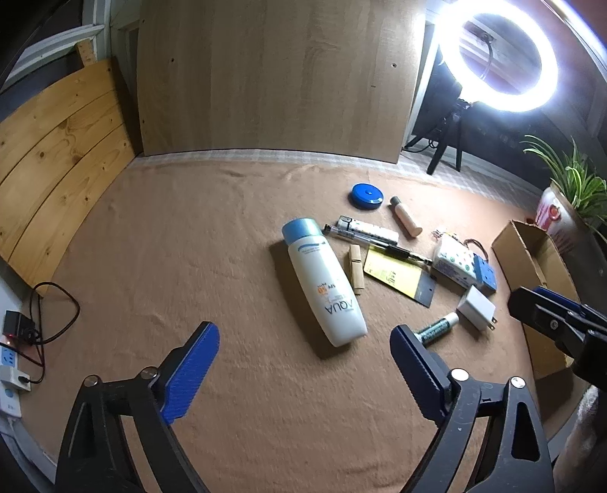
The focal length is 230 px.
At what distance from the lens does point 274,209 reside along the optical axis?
0.310 meters

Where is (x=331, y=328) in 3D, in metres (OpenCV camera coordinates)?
(0.023, 0.062, 0.200)

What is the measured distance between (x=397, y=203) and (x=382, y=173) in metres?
0.099

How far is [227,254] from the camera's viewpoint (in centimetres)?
26.0

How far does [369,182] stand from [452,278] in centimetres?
20.8

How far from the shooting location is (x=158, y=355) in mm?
181

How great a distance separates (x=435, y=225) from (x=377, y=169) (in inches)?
6.26

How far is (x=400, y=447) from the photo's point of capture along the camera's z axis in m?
0.148

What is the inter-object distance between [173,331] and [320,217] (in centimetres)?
22.7

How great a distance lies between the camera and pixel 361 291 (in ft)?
0.806

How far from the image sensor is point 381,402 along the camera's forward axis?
177 millimetres

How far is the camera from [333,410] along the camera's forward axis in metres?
0.171

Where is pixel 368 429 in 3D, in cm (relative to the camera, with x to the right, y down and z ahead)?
(5.6, 15.1, 16.1)

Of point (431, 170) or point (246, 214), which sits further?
point (431, 170)

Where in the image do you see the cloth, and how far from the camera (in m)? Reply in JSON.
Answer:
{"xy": [190, 247], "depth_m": 0.261}

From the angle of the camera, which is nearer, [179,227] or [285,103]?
[179,227]

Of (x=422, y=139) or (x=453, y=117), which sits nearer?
(x=453, y=117)

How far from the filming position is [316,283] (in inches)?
8.63
